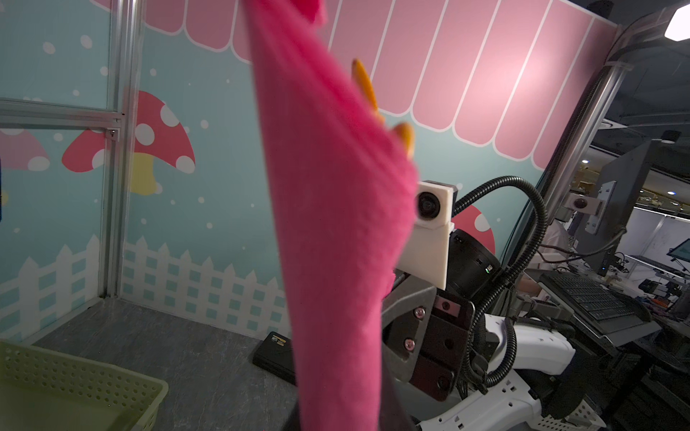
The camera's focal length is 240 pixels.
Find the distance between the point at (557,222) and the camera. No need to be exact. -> About 24in.
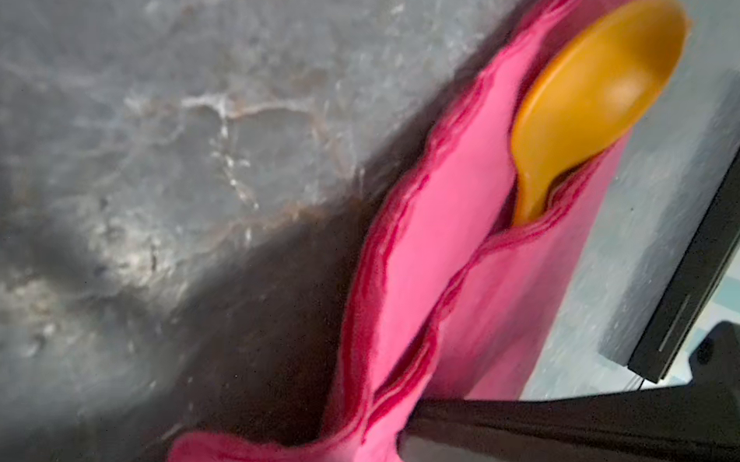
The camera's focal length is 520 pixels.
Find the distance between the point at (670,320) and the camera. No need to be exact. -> About 20in.
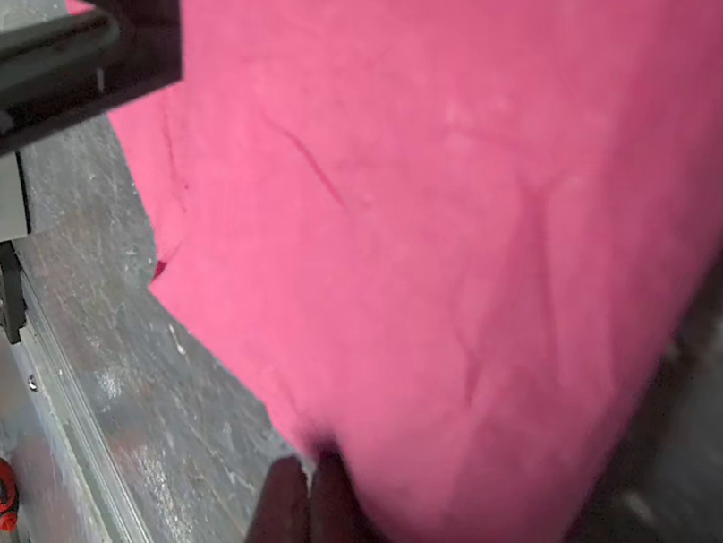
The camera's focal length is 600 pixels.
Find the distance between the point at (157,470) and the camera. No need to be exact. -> About 8in.
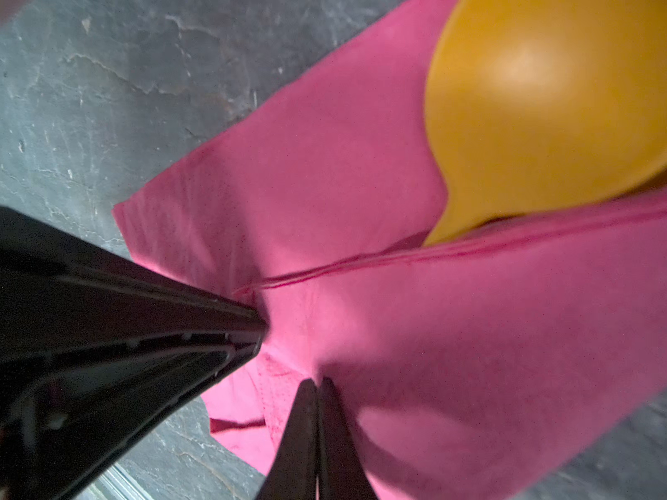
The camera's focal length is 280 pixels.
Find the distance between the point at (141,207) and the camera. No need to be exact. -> About 5in.
